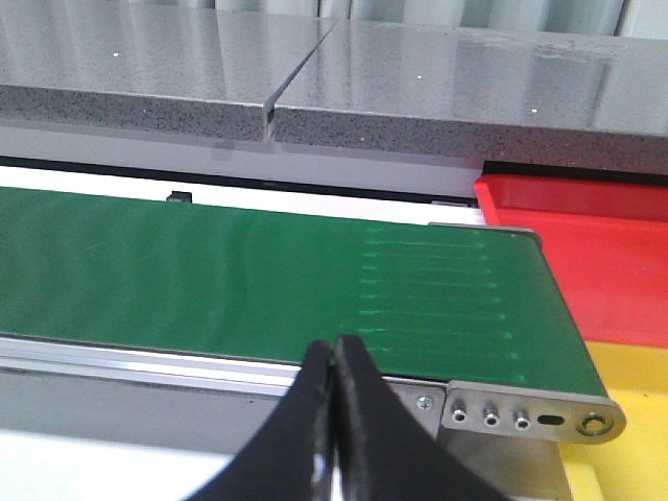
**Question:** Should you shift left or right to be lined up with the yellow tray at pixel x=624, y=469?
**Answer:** My answer: right.

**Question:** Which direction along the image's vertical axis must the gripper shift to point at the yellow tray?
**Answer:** Down in the wrist-cam view.

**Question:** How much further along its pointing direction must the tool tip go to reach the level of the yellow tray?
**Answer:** The yellow tray: 12.4 centimeters.

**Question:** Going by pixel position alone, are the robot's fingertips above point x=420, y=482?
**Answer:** Yes.

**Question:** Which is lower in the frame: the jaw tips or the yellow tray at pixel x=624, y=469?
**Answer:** In the frame, the yellow tray at pixel x=624, y=469 appears lower than the jaw tips.

